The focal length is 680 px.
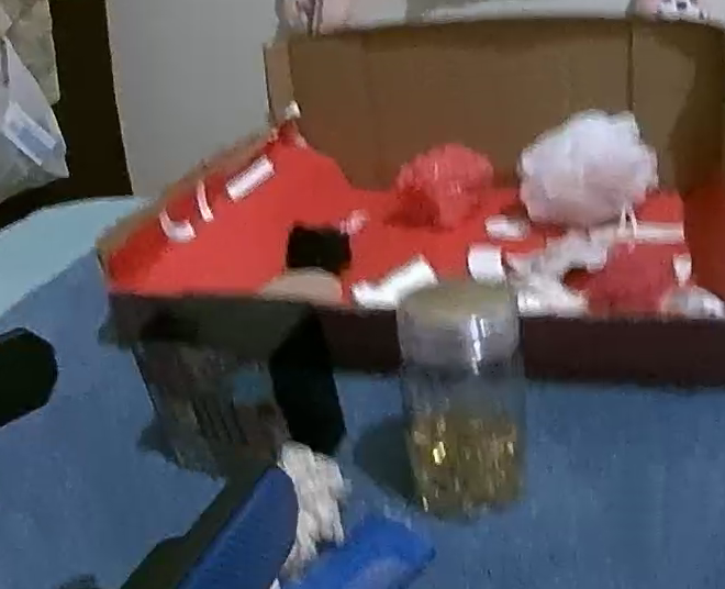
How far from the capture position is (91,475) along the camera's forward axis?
28.1 centimetres

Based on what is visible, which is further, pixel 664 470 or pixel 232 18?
pixel 232 18

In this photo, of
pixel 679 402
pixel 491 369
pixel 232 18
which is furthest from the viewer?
pixel 232 18

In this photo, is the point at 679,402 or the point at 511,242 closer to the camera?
the point at 679,402

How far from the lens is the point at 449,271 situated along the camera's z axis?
0.40 m

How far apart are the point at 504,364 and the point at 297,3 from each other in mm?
1308

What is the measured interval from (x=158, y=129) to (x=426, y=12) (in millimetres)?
794

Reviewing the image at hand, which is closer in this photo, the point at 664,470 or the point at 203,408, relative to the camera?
the point at 664,470

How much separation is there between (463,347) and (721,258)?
218mm

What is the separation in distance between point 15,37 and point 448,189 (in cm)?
130.9

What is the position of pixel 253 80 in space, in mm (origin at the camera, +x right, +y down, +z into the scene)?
(-281, -495, 1545)

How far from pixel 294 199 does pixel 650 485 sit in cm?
35.9

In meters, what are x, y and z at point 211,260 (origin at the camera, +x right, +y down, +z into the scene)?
(-0.099, -0.020, 0.429)

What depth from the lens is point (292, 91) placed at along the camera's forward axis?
1.812 feet

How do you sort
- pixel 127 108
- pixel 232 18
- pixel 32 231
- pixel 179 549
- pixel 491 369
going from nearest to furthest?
pixel 179 549 → pixel 491 369 → pixel 32 231 → pixel 232 18 → pixel 127 108

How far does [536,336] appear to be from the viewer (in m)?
0.27

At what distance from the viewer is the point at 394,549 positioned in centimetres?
21.0

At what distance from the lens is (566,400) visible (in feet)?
0.91

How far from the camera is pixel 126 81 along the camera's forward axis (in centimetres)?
168.8

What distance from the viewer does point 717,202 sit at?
0.40 meters

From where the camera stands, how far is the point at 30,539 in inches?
9.74

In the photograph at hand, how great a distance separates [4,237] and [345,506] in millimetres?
581

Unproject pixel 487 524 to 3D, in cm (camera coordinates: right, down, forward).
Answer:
(4.0, 8.1, 22.4)
